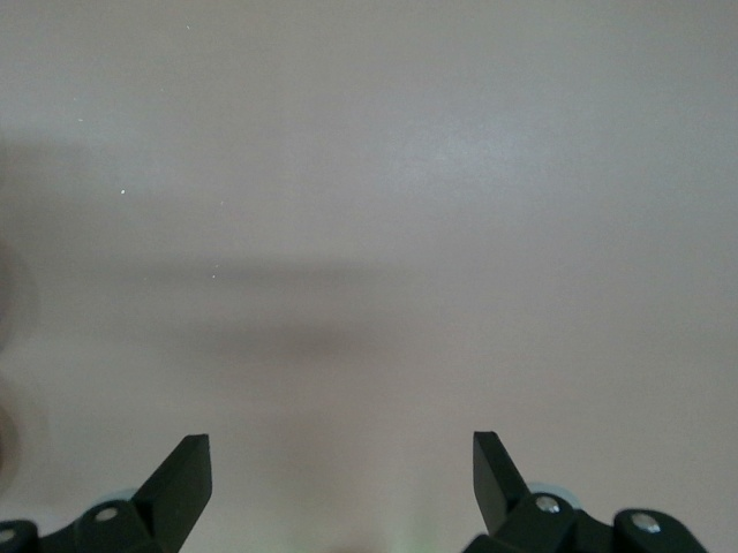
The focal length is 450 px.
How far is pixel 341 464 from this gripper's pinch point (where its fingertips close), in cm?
51.4

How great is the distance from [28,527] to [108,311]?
585mm

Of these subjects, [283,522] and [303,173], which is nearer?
[303,173]

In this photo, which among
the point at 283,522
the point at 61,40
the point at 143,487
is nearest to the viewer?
the point at 143,487

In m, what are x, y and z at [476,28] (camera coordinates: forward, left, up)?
(0.526, -0.125, 0.297)

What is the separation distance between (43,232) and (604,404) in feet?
2.600

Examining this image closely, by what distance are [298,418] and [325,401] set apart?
0.048 m

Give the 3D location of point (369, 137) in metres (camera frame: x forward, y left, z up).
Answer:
(0.553, 0.003, 0.175)

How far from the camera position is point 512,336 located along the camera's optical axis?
1.934 feet

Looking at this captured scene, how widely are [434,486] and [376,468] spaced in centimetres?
8.7

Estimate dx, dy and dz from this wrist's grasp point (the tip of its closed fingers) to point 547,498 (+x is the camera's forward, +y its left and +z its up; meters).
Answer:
(-0.058, -0.053, 0.007)

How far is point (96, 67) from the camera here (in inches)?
21.82

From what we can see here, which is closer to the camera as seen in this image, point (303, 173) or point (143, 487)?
point (143, 487)

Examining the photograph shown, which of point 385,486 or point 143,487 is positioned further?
point 385,486

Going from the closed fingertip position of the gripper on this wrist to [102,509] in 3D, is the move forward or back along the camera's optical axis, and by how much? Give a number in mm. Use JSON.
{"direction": "back", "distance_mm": 60}

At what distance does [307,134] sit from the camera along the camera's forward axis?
1.826 ft

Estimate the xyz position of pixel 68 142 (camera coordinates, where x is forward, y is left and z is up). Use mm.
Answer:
(572, 393, 176)

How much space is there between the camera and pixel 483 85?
537mm

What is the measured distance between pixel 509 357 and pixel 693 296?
0.247 metres

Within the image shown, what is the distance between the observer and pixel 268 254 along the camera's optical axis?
1.920 feet

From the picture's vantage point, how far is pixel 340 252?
0.581 meters

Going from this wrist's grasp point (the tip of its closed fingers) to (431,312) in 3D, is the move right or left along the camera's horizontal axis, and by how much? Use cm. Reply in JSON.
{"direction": "right", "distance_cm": 9.0}

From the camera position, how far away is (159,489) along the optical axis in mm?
115

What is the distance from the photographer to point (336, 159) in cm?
56.0

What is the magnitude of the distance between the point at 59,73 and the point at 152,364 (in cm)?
39.5

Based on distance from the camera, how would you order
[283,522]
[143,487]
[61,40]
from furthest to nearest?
[283,522]
[61,40]
[143,487]

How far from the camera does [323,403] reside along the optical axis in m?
0.618
